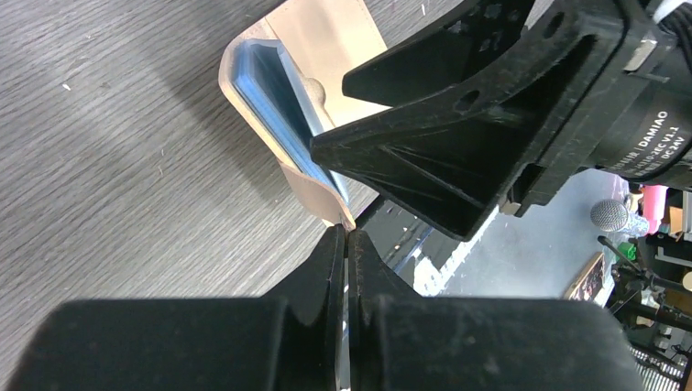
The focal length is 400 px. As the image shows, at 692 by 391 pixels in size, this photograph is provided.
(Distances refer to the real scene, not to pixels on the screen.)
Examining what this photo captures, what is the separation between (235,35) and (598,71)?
183 mm

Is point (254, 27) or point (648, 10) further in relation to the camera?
point (254, 27)

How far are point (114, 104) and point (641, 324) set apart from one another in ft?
13.735

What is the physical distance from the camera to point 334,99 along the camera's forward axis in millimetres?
259

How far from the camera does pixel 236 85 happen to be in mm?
161

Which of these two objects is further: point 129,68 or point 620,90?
point 129,68

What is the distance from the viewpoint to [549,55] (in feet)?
0.343

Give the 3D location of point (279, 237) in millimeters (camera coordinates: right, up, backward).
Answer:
(-44, -28, -263)

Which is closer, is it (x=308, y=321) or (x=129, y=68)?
(x=308, y=321)

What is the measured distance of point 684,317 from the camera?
2.782 meters

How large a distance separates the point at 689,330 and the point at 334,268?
349.4 centimetres

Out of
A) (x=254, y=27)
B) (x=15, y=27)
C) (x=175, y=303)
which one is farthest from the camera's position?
(x=254, y=27)

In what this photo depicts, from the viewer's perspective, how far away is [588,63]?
10.3cm

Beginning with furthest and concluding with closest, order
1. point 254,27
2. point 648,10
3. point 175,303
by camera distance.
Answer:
point 254,27 > point 648,10 > point 175,303

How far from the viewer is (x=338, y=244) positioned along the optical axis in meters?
0.124

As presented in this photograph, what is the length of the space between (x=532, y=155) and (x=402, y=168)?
5.2 cm

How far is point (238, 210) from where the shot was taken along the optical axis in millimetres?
240

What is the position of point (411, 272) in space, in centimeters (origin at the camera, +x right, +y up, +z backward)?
(5.9, -6.9, -35.5)

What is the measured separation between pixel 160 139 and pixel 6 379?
5.07 inches

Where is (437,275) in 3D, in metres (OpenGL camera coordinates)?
(0.088, -0.077, -0.382)

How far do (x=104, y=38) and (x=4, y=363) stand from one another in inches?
6.08

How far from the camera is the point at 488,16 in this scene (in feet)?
0.552

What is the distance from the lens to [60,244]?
0.185 meters
